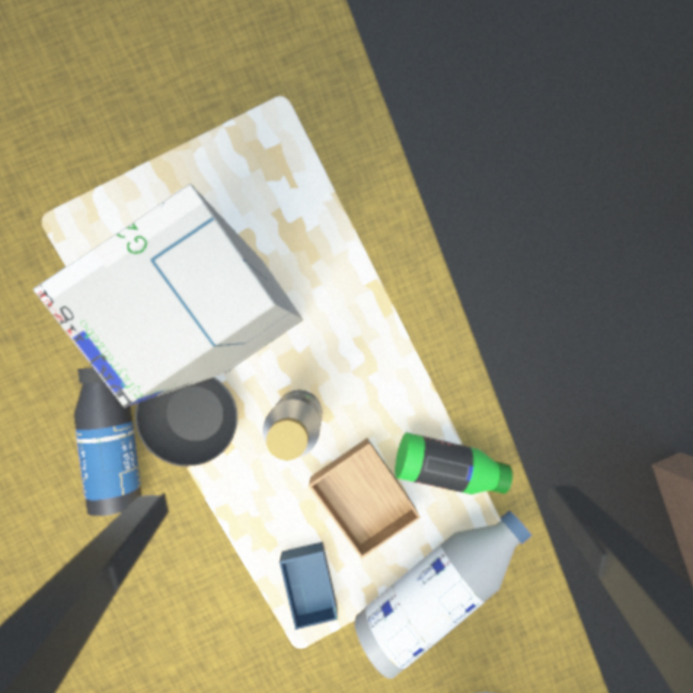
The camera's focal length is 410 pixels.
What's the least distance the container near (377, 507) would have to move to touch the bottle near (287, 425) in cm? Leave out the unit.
3.6
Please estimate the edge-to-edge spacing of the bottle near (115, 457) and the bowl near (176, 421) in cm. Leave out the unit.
0.7
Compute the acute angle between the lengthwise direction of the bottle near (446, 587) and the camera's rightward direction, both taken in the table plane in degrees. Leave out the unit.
40
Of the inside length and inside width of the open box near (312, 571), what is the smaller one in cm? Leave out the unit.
4.0
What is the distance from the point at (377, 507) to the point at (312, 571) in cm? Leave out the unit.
9.4
